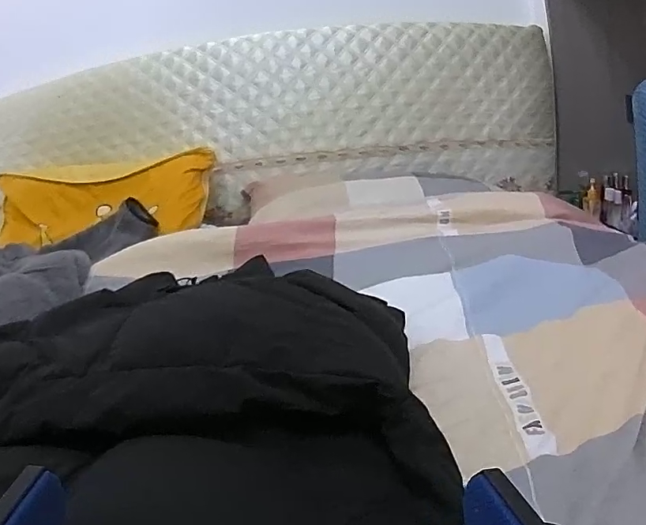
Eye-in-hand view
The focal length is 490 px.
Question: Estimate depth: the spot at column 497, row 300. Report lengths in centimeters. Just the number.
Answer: 63

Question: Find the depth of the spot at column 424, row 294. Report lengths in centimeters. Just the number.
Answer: 66

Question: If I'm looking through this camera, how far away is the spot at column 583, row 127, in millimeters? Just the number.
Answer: 1293

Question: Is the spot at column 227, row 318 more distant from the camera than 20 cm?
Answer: Yes

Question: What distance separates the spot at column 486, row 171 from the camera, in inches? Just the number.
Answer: 51

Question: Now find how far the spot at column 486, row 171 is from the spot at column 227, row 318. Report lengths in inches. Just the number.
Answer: 43

